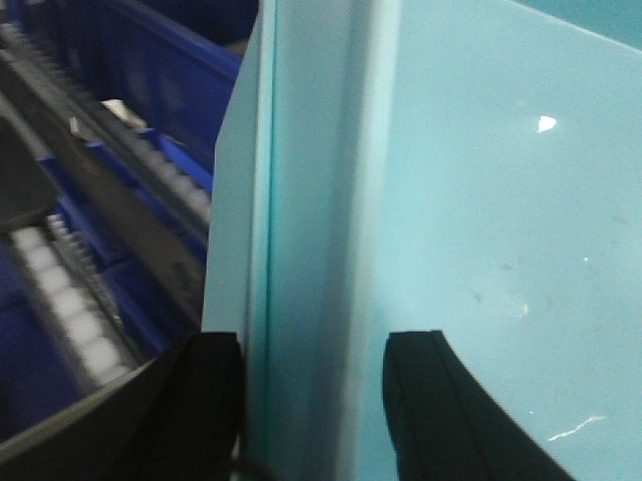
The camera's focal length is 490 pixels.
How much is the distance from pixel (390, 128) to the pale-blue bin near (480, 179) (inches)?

1.8 in

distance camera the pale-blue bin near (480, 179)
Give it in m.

0.192 m

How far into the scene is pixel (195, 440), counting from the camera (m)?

0.074 m

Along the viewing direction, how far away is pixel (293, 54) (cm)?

10.7 cm

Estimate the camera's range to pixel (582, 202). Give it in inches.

8.6 in

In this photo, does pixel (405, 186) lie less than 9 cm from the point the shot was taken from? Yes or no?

No

